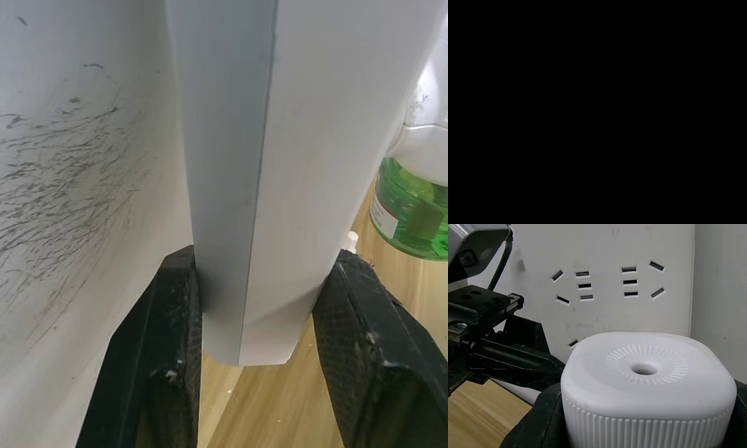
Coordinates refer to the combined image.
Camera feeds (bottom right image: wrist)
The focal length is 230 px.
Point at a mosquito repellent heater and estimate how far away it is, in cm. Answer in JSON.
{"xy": [646, 412], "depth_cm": 6.0}
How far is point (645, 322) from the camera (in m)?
0.119
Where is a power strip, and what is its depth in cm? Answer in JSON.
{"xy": [608, 284], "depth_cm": 10.9}
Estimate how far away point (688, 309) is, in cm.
12.3
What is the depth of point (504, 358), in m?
0.137
